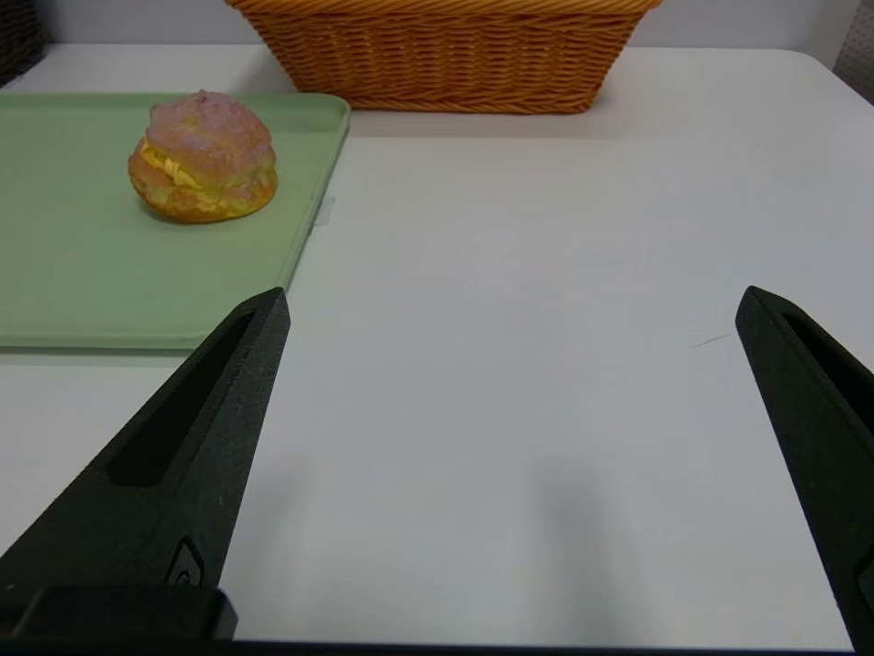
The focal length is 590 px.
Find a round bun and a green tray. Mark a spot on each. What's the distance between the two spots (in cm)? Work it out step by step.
Round bun: pixel (202, 162), depth ≈ 31.4 cm
Green tray: pixel (28, 258), depth ≈ 31.2 cm
Offset in the image plane ≈ 10.6 cm
Depth offset = 31.4 - 31.2 = 0.2 cm
Distance = √(offset in the image plane² + depth offset²) = √(10.6² + 0.2²) = 10.6 cm
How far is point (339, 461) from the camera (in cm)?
22.0
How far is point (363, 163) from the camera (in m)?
0.393
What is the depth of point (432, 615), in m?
0.179
